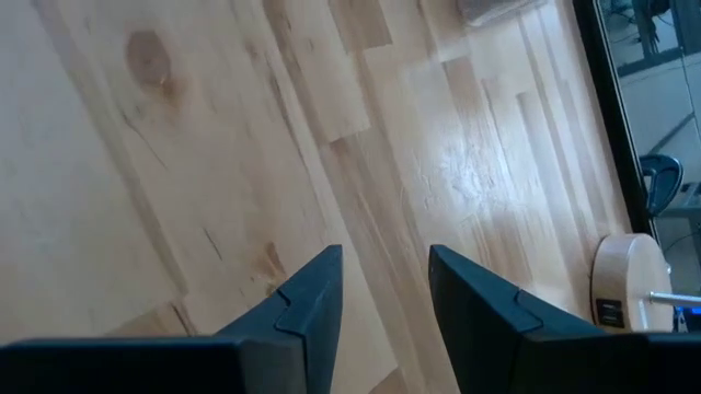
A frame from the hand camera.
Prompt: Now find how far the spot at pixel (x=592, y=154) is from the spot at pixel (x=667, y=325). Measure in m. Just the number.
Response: 0.216

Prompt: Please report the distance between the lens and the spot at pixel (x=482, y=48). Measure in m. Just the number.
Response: 0.311

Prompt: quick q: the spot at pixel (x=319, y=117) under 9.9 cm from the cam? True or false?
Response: False.

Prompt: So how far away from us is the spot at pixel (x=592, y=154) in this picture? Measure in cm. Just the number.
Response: 42.1

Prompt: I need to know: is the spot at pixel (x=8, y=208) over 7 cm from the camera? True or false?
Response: True.

